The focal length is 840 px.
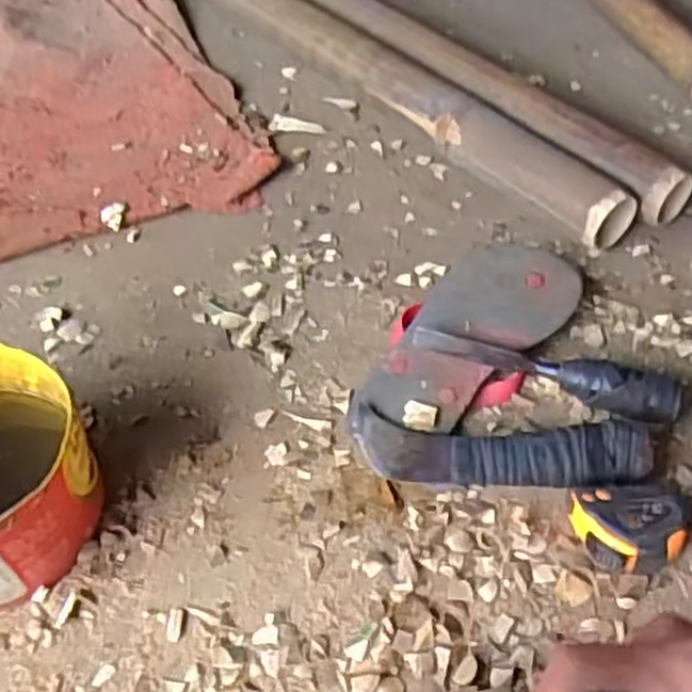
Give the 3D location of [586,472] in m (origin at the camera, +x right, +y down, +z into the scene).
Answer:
(0.166, 0.087, 0.565)

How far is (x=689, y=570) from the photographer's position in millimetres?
543

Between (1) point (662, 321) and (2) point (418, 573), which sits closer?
(2) point (418, 573)

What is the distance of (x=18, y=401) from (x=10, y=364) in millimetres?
43

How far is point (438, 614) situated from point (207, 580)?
0.15 meters

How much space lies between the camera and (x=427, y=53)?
0.84 metres

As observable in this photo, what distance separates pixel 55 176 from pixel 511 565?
0.55 metres

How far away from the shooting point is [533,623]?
528 mm

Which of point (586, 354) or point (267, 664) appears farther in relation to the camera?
point (586, 354)

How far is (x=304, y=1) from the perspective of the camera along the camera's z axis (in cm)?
91.0

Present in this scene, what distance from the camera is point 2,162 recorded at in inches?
31.95

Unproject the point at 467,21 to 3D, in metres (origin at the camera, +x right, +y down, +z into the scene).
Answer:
(0.143, -0.377, 0.978)

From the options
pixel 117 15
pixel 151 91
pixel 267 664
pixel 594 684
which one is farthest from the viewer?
pixel 117 15

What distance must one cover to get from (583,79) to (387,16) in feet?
0.72

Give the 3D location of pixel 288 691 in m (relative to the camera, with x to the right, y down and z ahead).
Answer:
(-0.035, 0.211, 0.509)

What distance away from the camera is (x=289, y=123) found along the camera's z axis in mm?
845

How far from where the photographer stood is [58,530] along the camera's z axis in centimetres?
52.5

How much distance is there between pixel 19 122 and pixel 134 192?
6.77 inches

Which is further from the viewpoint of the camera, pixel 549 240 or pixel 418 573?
pixel 549 240

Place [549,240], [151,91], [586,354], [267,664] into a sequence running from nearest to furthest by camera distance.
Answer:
[267,664]
[586,354]
[549,240]
[151,91]

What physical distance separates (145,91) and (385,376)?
0.46 m

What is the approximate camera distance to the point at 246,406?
0.64m

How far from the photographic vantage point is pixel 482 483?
0.58 metres
